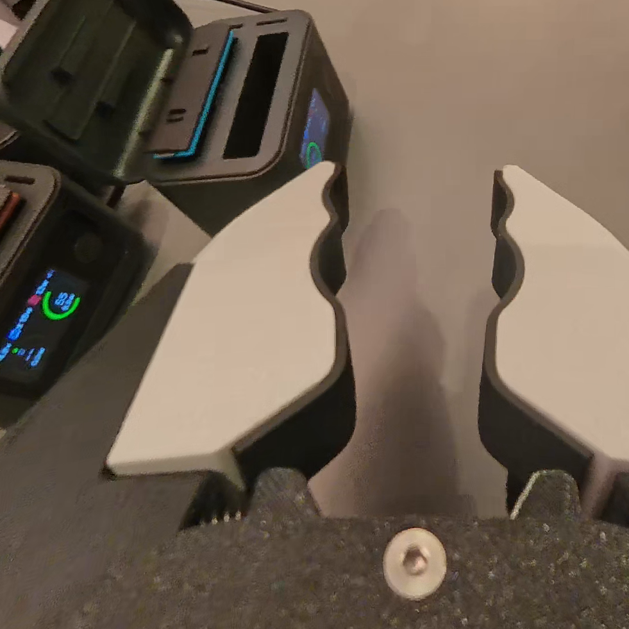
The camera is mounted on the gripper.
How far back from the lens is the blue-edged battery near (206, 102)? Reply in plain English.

In camera coordinates, the blue-edged battery near (206, 102) has a depth of 16cm.

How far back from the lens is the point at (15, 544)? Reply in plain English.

In camera coordinates, the point at (15, 544) has a depth of 7cm.

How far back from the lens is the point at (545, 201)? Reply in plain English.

In camera coordinates, the point at (545, 201) has a depth of 10cm.

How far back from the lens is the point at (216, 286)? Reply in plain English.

In camera coordinates, the point at (216, 286) has a depth of 9cm.

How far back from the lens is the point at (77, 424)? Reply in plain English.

In camera coordinates, the point at (77, 424) has a depth of 8cm.

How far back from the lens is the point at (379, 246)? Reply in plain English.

In camera coordinates, the point at (379, 246) has a depth of 19cm.

